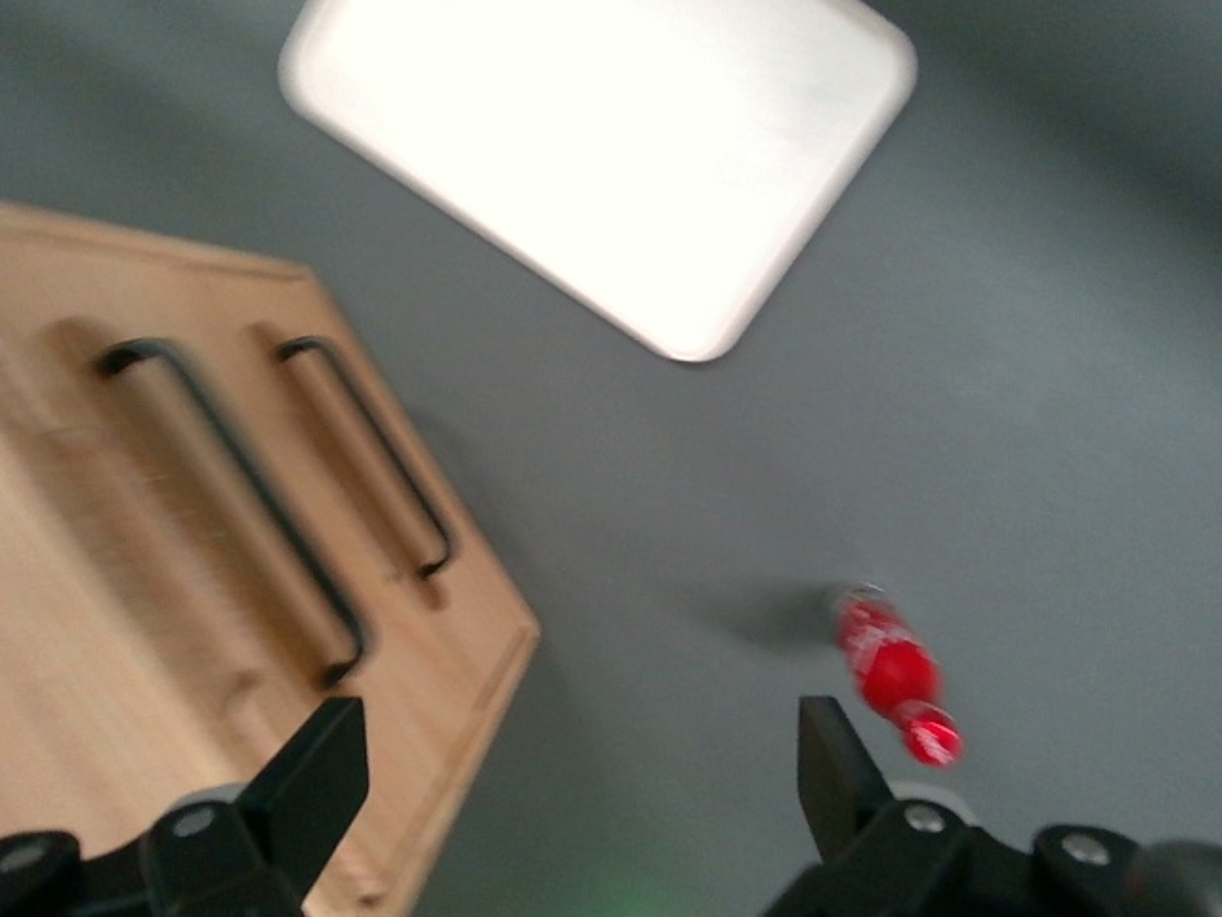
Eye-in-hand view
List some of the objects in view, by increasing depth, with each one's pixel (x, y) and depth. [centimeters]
1. wooden drawer cabinet: [220, 518], 30.8 cm
2. red bottle: [890, 667], 47.7 cm
3. white rectangular board: [663, 165], 53.8 cm

